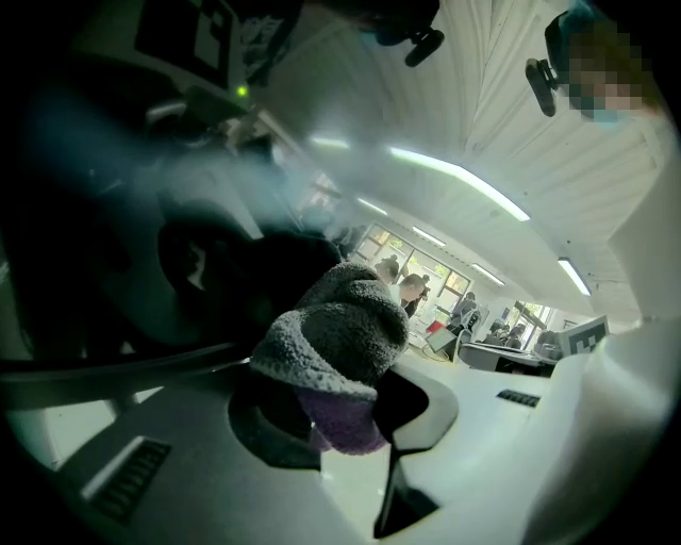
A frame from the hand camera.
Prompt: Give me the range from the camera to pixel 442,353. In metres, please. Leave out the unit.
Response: 1.119

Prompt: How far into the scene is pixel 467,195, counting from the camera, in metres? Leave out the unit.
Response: 2.308

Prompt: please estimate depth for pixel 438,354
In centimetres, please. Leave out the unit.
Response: 110.9

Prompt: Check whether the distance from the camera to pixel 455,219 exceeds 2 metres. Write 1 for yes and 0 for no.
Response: 1

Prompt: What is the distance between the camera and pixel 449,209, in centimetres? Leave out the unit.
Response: 294.4

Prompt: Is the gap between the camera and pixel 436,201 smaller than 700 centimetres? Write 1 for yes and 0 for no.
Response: 1

